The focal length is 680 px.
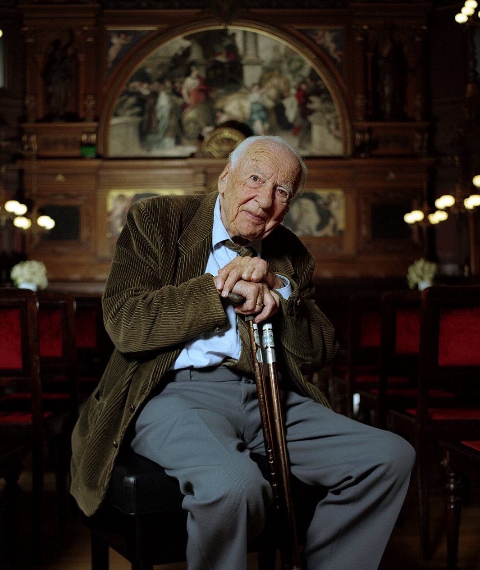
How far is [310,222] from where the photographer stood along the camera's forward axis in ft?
34.3

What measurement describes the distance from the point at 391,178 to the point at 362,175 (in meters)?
0.47

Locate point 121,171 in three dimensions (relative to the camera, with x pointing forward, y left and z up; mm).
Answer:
(10438, 1820, 1757)

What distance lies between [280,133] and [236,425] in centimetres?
907

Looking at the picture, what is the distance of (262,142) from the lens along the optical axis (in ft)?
6.83

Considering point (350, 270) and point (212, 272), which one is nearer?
point (212, 272)

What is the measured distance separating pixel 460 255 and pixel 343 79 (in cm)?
333

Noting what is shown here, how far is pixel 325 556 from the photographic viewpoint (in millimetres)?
1873

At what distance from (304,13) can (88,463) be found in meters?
9.99

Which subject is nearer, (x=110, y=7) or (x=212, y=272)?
(x=212, y=272)

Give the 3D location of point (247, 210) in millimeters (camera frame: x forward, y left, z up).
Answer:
(2062, -22, 226)

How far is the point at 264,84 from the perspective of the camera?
10617 millimetres

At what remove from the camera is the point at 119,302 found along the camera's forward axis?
1.99 m

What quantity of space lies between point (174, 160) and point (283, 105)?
193 cm

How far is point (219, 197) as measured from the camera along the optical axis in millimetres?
2268

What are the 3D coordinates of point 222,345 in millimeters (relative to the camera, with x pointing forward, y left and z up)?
(2033, 51, -181)

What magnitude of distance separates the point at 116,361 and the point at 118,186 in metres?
8.68

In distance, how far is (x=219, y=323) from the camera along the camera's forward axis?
1.92 m

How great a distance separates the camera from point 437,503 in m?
3.72

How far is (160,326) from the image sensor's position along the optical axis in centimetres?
191

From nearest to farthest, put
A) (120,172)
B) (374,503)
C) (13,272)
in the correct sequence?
(374,503)
(13,272)
(120,172)

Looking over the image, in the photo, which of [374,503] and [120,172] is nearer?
[374,503]

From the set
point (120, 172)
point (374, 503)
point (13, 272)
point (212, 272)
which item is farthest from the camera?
point (120, 172)
